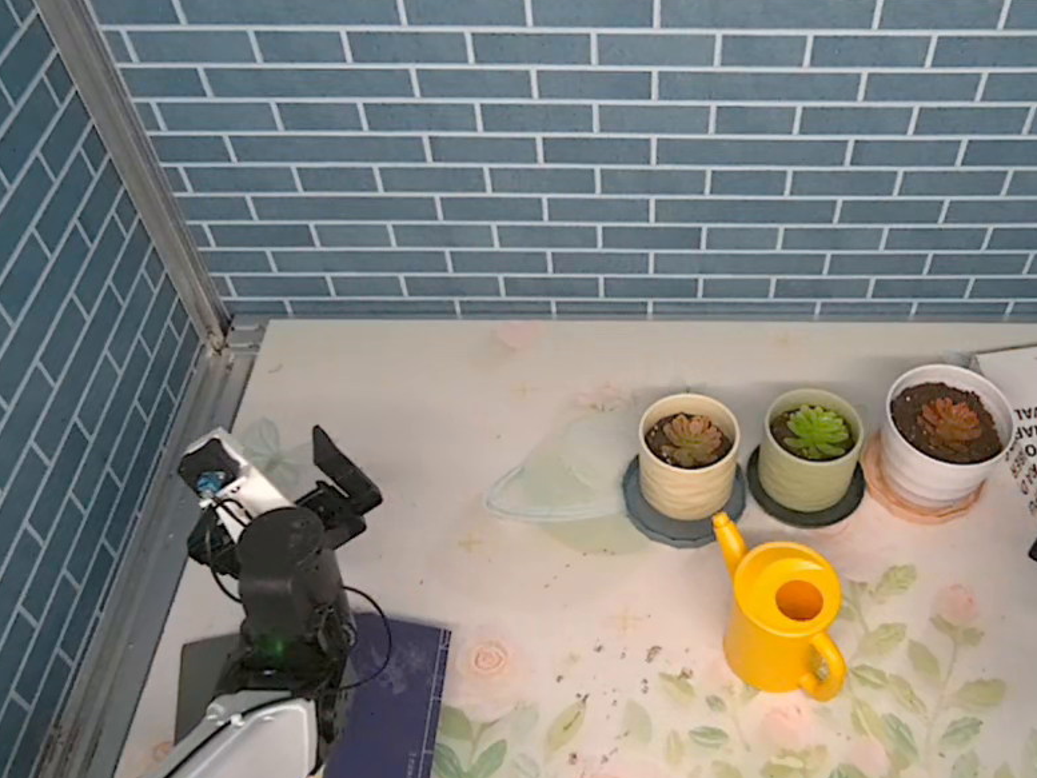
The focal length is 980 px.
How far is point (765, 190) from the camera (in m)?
1.11
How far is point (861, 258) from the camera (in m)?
1.20
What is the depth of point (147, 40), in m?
0.98
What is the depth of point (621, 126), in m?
1.05
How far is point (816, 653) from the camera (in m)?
0.85
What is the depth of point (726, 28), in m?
0.97
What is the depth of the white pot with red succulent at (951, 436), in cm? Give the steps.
Physical span ≈ 15.0 cm
Endpoints: (951, 366), (951, 505)
Span in the image = 505 − 366 = 139 px
Distance = focal length × physical span / span in the image = 980 × 15.0 / 139 = 105.8 cm
